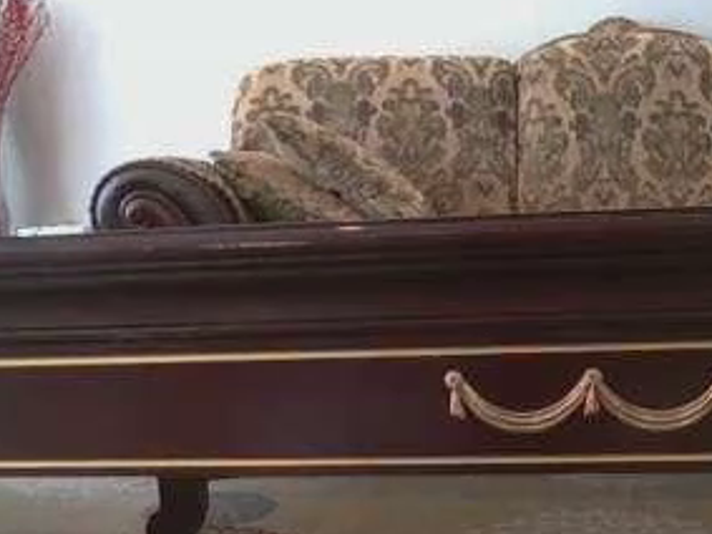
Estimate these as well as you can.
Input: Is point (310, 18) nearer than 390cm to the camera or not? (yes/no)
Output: Yes.
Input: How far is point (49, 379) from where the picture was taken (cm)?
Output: 85.1
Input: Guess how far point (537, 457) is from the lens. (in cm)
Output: 78.2
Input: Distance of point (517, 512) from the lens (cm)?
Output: 167.6
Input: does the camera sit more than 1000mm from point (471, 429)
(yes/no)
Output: No.
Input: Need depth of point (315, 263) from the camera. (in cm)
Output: 78.4
